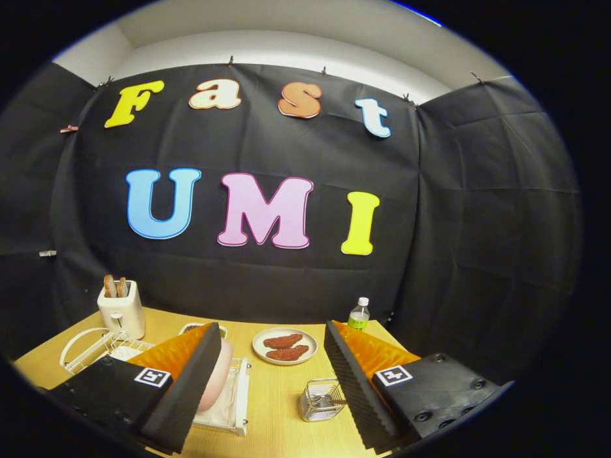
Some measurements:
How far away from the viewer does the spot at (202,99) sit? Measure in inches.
It's roughly 26.2 in from the lens.
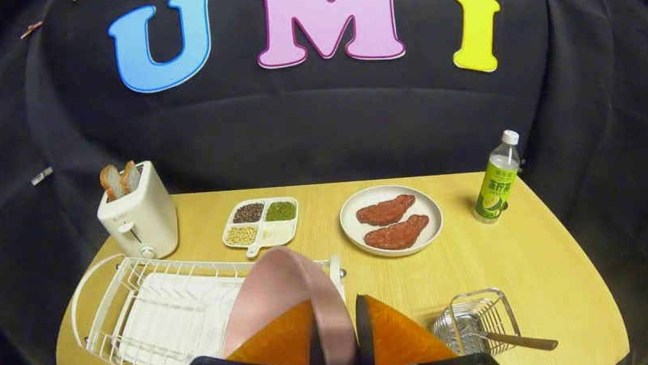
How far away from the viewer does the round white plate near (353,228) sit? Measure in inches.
It's roughly 19.0 in from the lens.
